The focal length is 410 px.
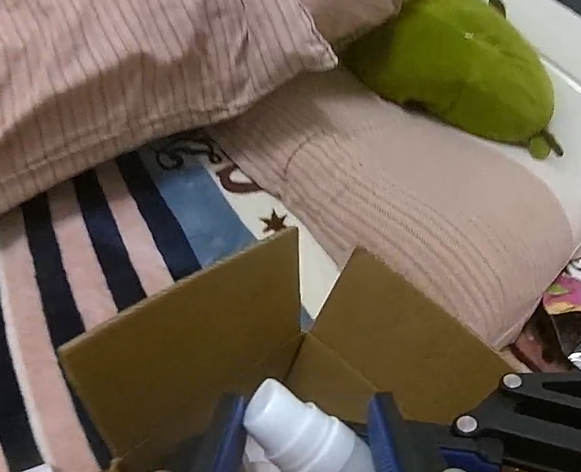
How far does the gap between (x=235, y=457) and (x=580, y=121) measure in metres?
0.682

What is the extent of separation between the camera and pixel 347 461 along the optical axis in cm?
9.4

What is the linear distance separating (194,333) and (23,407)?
199 mm

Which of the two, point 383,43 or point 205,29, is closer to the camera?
point 205,29

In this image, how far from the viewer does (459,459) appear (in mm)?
97

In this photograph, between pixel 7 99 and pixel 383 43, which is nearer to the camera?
pixel 7 99

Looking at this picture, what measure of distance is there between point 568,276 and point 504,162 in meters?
0.181

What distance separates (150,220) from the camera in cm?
41.5

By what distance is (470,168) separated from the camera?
457 millimetres

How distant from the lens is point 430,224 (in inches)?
14.85

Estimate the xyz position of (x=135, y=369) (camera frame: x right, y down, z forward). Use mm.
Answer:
(-63, 52, 149)

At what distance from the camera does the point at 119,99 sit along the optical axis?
366 mm

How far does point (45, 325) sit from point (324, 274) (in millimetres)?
274

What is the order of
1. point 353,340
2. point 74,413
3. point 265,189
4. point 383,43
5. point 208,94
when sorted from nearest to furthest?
point 353,340 → point 74,413 → point 208,94 → point 265,189 → point 383,43

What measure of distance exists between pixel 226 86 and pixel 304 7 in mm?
124

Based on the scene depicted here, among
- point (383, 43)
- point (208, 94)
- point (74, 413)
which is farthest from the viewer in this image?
point (383, 43)

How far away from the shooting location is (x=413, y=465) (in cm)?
7.5

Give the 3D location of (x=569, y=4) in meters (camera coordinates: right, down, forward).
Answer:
(0.445, -0.409, 0.471)

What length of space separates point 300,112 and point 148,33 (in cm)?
21.6

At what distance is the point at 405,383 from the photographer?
0.202 meters

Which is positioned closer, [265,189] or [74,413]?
[74,413]

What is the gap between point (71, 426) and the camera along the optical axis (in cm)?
24.5

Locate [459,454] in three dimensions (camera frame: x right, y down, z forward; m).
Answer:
(0.049, 0.062, 0.097)
